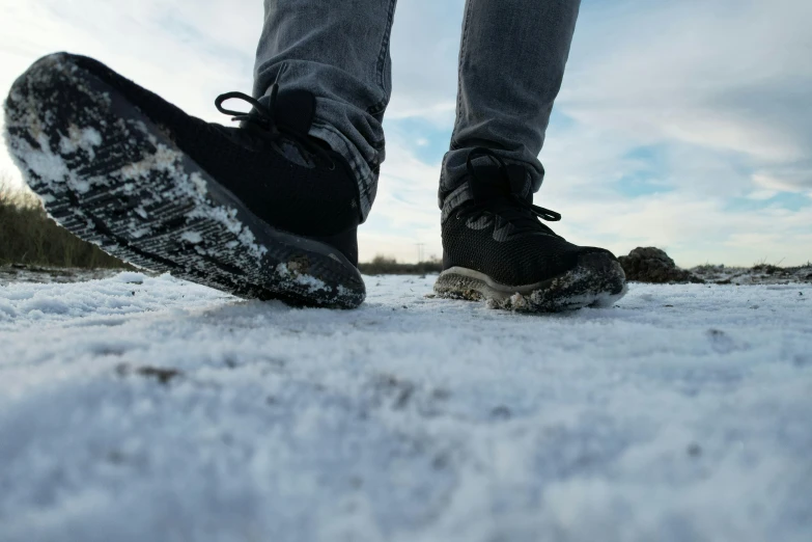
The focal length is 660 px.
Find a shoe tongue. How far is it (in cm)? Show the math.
Pixel: (498, 182)
Edge pixels: (469, 185), (526, 180)
Apparent span = √((526 - 469)² + (185 - 180)²) = 57 px
Physical span ≈ 6.4 cm
Distance from the camera = focal length · physical span / apparent span = 660 · 6.4 / 57 = 74.1 cm
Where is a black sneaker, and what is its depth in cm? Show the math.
Pixel: (518, 250)
Edge pixels: (453, 211), (609, 304)
Apparent span = √((609 - 453)² + (304 - 211)²) = 182 px
Physical span ≈ 18.1 cm
Distance from the camera = focal length · physical span / apparent span = 660 · 18.1 / 182 = 65.6 cm
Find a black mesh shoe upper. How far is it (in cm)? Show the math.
Pixel: (261, 158)
Edge pixels: (77, 56), (359, 216)
Apparent span = √((359 - 77)² + (216 - 56)²) = 324 px
Physical span ≈ 26.8 cm
Distance from the camera = focal length · physical span / apparent span = 660 · 26.8 / 324 = 54.6 cm
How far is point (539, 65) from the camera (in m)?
0.753
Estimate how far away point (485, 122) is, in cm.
75.6
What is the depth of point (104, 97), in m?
0.421
